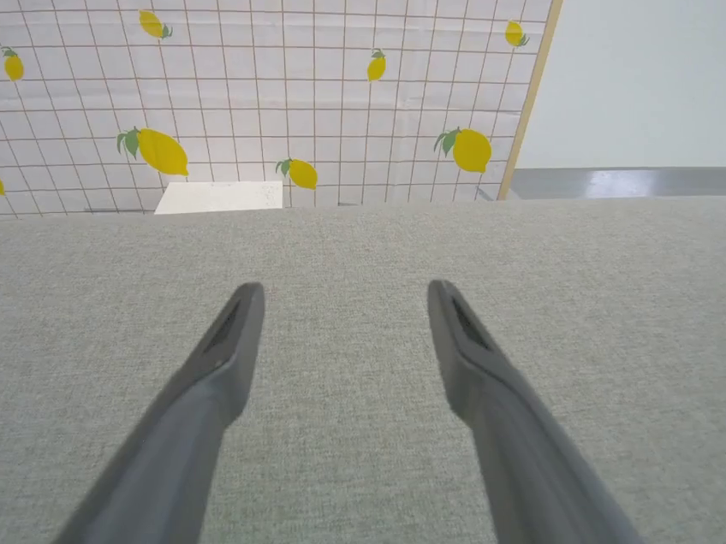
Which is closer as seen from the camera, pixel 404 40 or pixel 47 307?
pixel 47 307

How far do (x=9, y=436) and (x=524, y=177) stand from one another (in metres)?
1.157

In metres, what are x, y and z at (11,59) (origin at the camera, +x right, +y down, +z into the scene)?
(-0.553, -0.336, 0.592)

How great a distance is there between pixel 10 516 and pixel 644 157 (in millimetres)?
1381

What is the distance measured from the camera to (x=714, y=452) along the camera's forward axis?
0.169 m

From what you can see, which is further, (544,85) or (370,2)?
(544,85)

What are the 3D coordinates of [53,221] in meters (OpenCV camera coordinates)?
(-0.227, -0.037, 0.285)

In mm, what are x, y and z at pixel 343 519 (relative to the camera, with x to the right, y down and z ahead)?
(-6, 82, 138)

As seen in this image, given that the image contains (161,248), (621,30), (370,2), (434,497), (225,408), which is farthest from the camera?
(621,30)

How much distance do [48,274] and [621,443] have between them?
30.0 centimetres

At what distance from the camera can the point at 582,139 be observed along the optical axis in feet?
3.516

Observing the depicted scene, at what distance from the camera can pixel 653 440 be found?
0.171 metres

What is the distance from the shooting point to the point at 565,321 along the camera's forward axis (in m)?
0.223

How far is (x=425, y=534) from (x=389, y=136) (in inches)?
28.72

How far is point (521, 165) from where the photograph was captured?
1089 millimetres

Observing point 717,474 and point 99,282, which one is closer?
point 717,474

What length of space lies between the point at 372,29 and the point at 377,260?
560mm

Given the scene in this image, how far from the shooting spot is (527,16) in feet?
2.261

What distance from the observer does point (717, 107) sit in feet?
3.528

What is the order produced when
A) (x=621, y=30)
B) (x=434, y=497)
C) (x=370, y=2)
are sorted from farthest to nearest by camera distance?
(x=621, y=30) → (x=370, y=2) → (x=434, y=497)

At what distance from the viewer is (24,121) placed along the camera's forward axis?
0.653 meters

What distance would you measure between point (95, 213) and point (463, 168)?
0.739m

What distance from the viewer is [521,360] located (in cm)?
19.8
